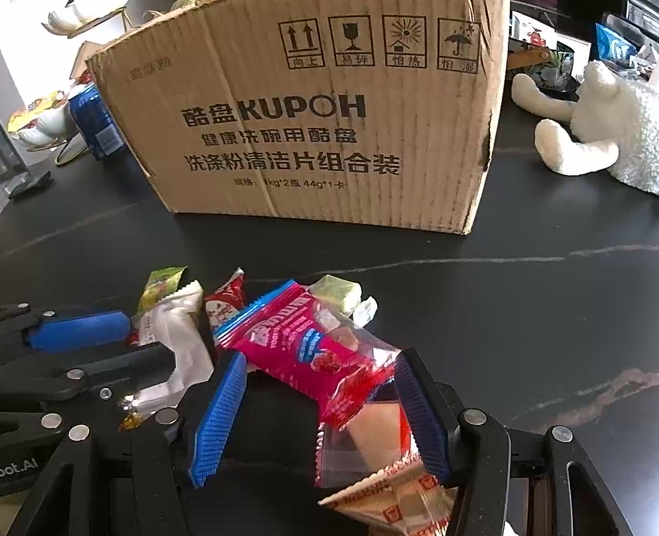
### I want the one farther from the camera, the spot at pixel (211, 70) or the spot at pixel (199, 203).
spot at pixel (199, 203)

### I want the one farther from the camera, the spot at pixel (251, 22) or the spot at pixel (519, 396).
spot at pixel (519, 396)

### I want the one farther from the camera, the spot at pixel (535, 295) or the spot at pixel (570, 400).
spot at pixel (535, 295)

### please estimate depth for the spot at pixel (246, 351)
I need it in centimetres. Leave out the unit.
13.2

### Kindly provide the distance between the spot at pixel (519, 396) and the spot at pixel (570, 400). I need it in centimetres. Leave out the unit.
3.3

